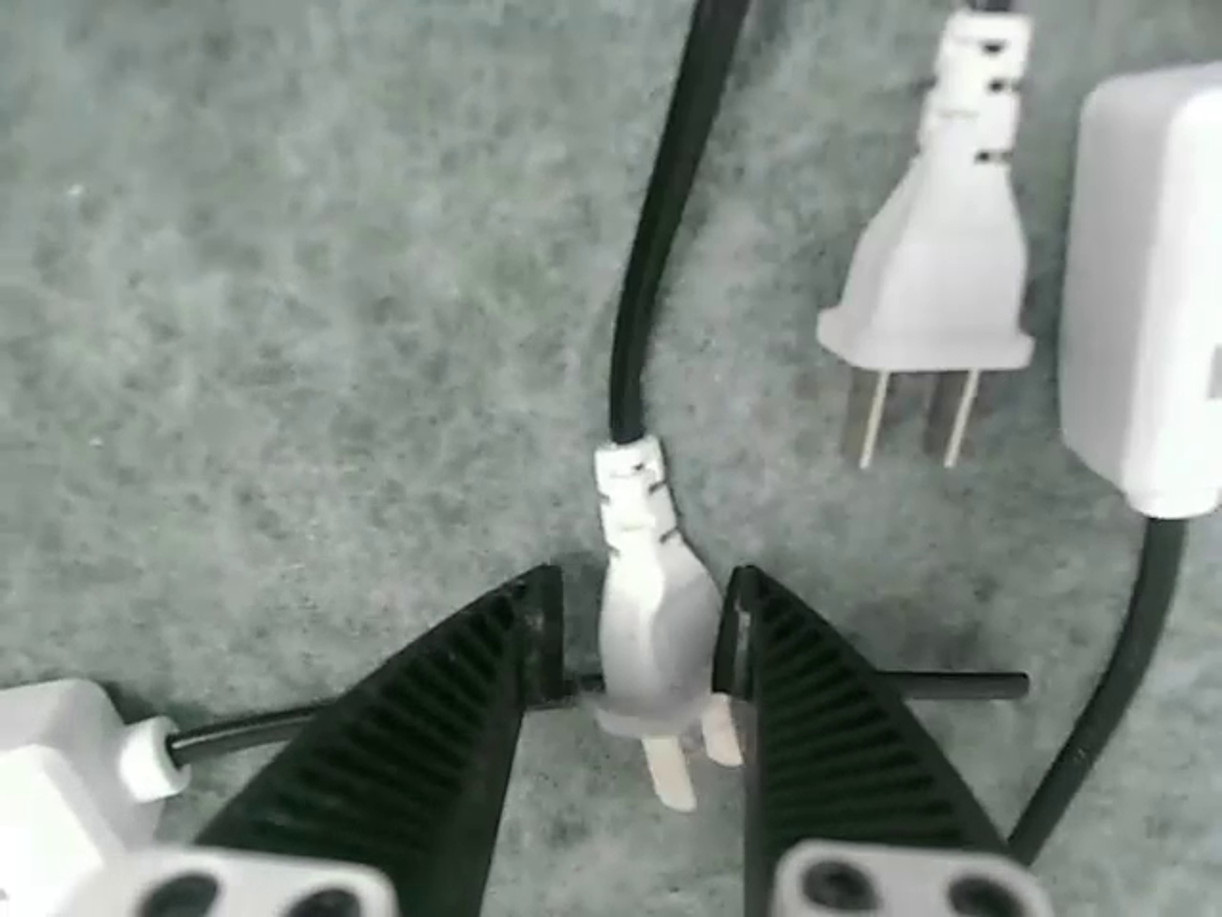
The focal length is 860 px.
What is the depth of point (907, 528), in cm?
13.0
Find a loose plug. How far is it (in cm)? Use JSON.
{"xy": [934, 279], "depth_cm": 10.1}
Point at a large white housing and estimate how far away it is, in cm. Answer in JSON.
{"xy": [1156, 287], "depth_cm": 9.9}
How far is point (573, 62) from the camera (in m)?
0.100
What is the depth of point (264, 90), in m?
0.097
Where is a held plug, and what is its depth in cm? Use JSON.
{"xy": [653, 614], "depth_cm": 12.2}
